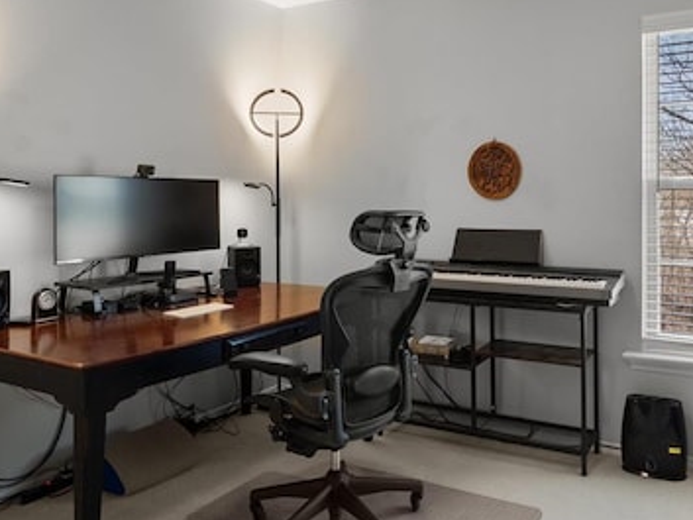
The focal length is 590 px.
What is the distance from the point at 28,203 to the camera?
9.76ft

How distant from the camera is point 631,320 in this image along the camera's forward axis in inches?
113

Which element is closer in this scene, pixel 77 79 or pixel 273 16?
pixel 77 79

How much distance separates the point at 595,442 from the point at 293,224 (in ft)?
7.70

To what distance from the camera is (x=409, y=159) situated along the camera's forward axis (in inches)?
142

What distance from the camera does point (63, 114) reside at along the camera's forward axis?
3.05 metres

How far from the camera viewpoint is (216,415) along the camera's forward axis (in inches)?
151

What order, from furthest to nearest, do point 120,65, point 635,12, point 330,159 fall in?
1. point 330,159
2. point 120,65
3. point 635,12

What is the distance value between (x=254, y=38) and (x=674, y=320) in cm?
305

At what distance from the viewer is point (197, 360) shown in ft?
7.64

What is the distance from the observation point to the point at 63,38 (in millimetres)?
3011

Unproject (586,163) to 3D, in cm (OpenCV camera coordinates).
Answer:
(127, -51, 295)

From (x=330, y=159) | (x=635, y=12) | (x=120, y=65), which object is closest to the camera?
(x=635, y=12)

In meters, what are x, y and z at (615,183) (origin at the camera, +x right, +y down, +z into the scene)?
(1.39, -0.39, 2.87)

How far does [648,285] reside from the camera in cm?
284

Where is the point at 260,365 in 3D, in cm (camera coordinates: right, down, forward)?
(-28, 36, 222)

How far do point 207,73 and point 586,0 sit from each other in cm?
222

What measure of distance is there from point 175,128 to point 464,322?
1.98m

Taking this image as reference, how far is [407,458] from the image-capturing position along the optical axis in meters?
3.07

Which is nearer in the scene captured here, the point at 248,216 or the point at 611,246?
the point at 611,246

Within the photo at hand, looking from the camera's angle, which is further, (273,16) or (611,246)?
(273,16)

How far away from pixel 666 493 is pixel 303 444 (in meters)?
1.62

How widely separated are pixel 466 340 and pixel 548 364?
54 centimetres
